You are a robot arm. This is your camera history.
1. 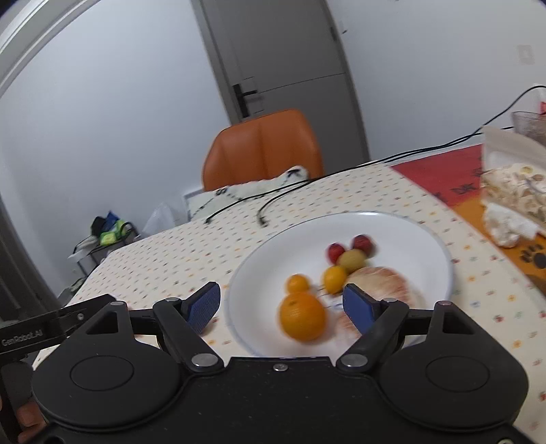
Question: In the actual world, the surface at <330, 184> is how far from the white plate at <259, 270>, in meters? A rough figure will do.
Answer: 0.3 m

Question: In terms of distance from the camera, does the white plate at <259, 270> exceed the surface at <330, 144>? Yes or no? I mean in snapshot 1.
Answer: no

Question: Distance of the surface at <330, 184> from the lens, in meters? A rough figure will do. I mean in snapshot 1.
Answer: 0.5 m

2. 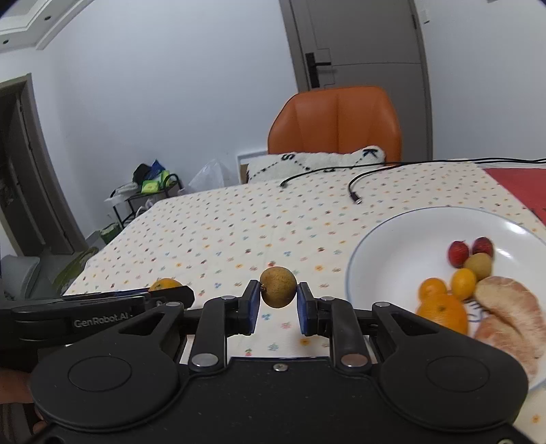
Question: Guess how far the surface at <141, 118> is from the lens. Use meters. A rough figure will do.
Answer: 1.6 m

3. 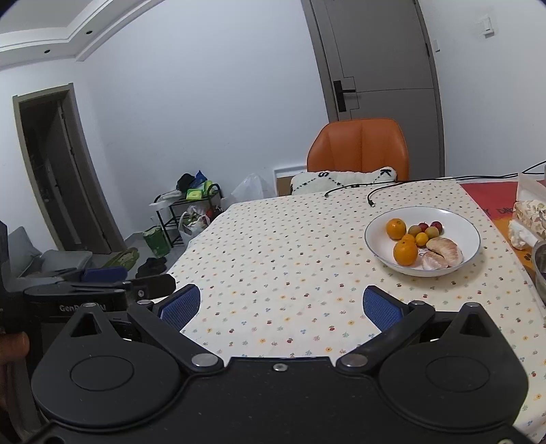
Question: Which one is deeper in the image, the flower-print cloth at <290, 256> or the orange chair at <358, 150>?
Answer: the orange chair

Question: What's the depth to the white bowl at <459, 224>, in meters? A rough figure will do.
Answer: 0.4 m

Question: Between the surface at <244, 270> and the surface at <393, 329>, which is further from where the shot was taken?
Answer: the surface at <244, 270>

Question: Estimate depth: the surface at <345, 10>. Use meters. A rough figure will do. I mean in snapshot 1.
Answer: 1.1 m

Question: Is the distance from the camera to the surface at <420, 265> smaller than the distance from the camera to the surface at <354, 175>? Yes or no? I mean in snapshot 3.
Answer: yes

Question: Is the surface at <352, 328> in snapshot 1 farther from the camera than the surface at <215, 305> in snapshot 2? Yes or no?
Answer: yes

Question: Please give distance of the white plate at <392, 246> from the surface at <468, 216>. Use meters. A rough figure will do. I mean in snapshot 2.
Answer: 0.1 m

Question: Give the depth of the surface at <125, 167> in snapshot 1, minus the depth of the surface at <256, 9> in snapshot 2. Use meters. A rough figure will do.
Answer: 0.4 m

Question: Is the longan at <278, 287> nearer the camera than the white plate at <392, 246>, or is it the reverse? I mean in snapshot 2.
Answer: the longan

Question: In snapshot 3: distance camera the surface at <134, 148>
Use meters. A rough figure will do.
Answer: 2.2 m

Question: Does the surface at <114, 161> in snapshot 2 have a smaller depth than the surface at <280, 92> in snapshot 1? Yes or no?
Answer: no

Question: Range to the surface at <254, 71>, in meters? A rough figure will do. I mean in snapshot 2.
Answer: 1.4 m

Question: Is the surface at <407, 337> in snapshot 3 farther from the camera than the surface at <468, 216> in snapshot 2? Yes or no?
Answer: no

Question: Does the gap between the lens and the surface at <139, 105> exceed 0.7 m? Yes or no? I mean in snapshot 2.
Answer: yes

